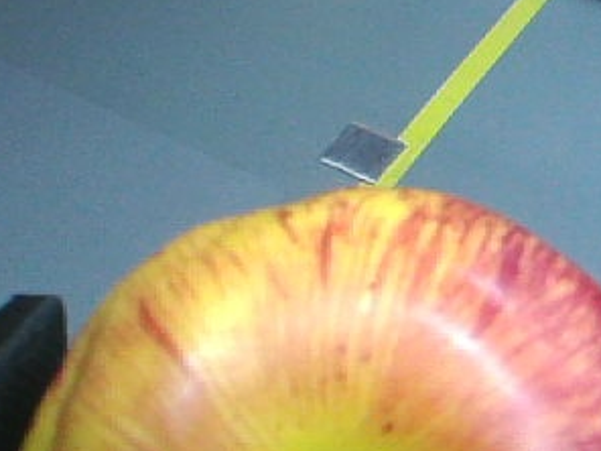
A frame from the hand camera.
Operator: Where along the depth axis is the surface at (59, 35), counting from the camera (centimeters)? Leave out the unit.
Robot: 205
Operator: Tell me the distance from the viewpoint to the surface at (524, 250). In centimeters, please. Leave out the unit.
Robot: 10
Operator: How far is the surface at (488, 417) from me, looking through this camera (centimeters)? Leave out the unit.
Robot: 9
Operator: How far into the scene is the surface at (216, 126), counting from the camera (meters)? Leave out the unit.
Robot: 1.84
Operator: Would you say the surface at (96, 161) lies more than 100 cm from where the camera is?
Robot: yes
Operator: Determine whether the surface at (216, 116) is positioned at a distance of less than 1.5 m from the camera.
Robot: no
